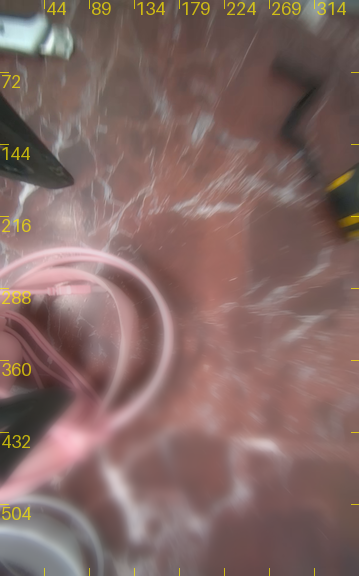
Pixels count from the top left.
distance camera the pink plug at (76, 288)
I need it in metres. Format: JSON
{"answer_m": 0.199}
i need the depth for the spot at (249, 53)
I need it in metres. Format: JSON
{"answer_m": 0.207}
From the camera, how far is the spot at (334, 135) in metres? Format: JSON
{"answer_m": 0.207}
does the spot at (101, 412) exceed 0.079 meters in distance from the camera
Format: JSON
{"answer": true}
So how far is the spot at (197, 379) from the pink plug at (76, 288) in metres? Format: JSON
{"answer_m": 0.156}
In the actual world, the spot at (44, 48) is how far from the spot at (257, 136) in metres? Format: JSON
{"answer_m": 0.230}
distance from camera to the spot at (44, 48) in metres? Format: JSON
{"answer_m": 0.213}
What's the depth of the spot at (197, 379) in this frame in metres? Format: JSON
{"answer_m": 0.226}
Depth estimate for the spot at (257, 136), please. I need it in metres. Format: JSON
{"answer_m": 0.211}
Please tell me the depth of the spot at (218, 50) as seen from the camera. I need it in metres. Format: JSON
{"answer_m": 0.209}
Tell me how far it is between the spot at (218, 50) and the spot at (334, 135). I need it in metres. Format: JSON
{"answer_m": 0.142}
